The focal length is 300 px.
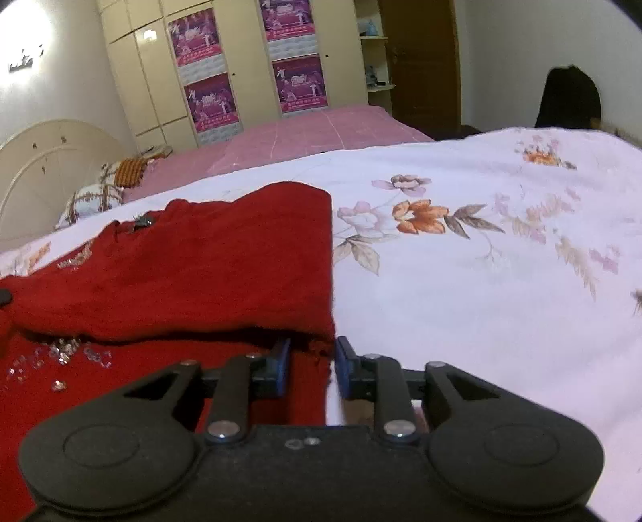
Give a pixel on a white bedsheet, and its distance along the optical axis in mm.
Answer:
(482,281), 180 mm

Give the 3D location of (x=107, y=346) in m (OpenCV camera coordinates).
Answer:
(-0.155, 0.052, 0.182)

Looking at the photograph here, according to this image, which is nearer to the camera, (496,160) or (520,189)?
(520,189)

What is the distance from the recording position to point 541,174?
10.80 inches

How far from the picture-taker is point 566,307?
0.476 ft

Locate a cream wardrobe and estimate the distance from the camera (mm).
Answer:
(249, 60), 1849 mm

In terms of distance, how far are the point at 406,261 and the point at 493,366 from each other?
100mm

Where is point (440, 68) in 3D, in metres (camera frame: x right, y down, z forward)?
(1.271, -2.105, 2.314)

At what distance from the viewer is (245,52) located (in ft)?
5.897

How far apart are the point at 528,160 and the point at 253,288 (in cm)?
38.6

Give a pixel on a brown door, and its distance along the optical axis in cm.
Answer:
(421, 60), 226.3 cm

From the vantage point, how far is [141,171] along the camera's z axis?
1.637m

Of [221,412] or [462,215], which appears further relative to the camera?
[462,215]

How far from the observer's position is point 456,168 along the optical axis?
310mm

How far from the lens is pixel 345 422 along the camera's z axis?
0.126 metres

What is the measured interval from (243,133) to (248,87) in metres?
0.704

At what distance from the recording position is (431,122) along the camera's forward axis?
270.3 centimetres

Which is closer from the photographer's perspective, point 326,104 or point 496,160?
point 496,160

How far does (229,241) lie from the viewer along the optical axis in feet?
0.748

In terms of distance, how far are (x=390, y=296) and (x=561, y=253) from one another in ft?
0.498
